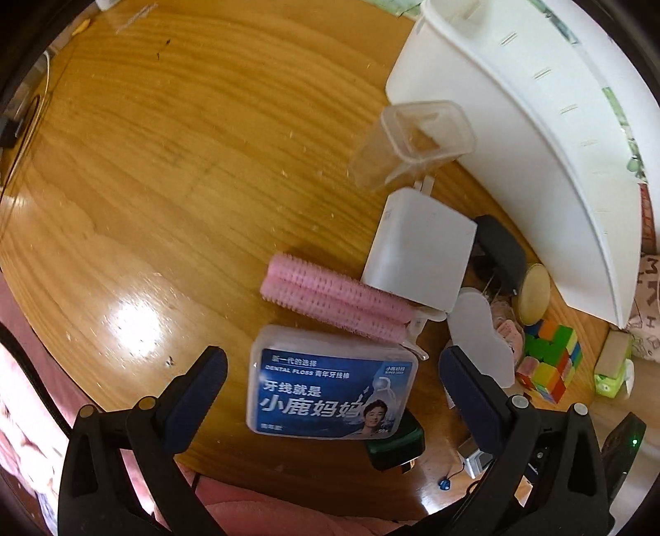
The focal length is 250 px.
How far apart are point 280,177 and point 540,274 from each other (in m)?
0.21

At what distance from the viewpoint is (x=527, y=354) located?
161 millimetres

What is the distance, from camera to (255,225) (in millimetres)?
138

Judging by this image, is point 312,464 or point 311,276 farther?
point 312,464

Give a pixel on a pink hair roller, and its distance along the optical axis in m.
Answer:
(334, 301), 0.129 m

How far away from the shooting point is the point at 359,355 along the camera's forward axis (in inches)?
4.82

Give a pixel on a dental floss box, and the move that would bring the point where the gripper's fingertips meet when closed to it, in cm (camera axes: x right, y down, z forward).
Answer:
(330, 392), offset (0.0, 2.4, -1.2)

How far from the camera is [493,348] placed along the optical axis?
0.438ft

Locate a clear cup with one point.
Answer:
(413,144)

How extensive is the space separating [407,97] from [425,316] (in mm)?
131

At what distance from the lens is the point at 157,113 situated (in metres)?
0.12

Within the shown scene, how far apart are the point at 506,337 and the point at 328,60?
24.4 cm

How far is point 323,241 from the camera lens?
0.477 feet

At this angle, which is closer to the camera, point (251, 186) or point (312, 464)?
point (251, 186)

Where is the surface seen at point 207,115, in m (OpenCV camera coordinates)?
(-0.079, -0.103, 0.125)

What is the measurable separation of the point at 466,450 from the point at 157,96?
1.287ft

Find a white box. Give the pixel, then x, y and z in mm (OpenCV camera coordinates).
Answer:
(421, 256), at (47, -10, 125)

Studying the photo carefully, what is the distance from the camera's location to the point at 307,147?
0.454 feet

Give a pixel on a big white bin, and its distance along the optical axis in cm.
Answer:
(536, 186), 10.7 cm

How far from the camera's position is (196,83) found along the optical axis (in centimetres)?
12.0

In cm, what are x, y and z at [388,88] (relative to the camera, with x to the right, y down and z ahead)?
(3.8, -12.2, 13.0)

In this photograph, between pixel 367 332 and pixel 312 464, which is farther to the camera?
pixel 312 464
